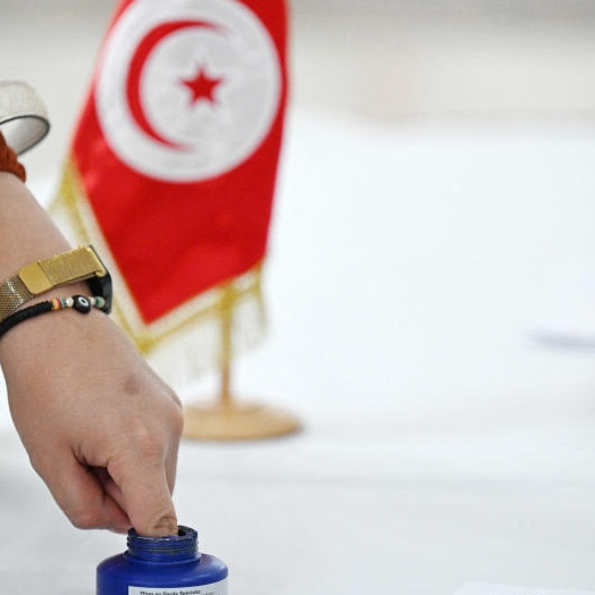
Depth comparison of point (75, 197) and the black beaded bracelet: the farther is point (75, 197).
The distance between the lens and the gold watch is 792mm.
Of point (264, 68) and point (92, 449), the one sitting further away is point (264, 68).
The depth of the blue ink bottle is 782mm.
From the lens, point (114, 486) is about 791mm away.
